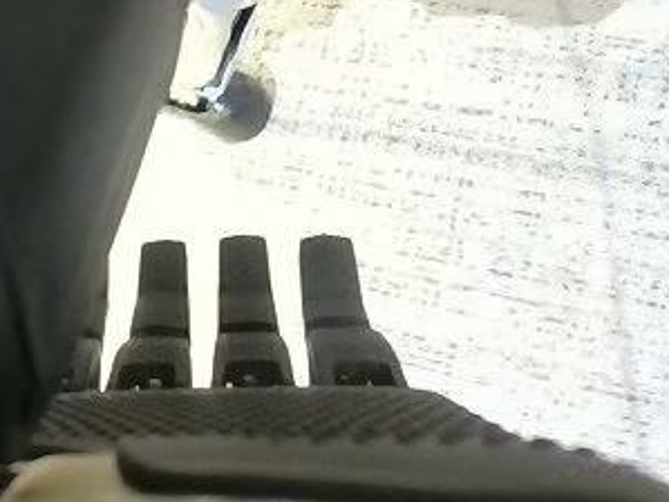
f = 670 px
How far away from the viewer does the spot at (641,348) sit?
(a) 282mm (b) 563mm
b
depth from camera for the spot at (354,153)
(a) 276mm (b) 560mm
b
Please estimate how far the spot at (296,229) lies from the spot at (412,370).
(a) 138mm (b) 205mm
a
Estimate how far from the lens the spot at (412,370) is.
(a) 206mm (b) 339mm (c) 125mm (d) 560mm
d
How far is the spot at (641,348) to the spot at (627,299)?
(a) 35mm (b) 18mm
a
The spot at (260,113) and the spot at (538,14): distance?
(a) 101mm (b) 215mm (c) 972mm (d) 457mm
b
